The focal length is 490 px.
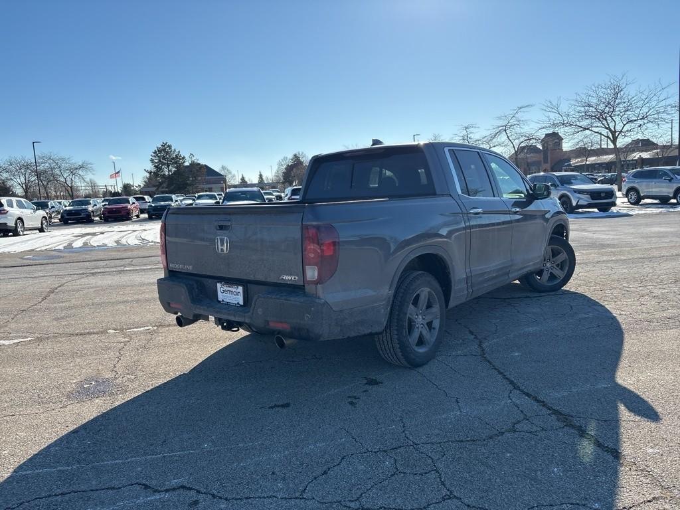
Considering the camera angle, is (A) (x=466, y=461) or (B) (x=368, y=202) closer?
(A) (x=466, y=461)

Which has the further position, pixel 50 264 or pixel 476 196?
pixel 50 264

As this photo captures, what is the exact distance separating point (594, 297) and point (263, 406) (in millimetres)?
4753

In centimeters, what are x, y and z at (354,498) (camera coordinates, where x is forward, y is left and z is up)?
(252, -8, -125)

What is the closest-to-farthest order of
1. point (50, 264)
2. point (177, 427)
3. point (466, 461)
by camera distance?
point (466, 461) → point (177, 427) → point (50, 264)

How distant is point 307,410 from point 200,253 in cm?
157

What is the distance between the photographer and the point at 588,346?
4578 millimetres

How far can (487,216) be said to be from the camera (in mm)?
4988

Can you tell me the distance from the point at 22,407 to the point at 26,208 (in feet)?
70.8

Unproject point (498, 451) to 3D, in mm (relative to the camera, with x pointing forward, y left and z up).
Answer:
(2900, -932, -1158)

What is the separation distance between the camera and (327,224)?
334 centimetres

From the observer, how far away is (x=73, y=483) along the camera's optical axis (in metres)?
2.73

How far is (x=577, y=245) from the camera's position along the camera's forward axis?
11.4 m

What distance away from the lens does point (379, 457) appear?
9.43 ft

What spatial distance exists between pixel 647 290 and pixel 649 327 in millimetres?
1860

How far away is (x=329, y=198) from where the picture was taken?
5285mm

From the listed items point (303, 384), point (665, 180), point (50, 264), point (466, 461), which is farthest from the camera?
point (665, 180)

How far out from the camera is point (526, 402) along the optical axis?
3.51 metres

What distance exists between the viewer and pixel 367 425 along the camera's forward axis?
325 cm

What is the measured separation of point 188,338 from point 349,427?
8.83 ft

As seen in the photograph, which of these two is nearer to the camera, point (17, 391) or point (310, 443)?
point (310, 443)

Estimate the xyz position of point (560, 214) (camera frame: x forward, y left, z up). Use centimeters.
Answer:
(668, -299, 54)

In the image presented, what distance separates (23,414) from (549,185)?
592 cm
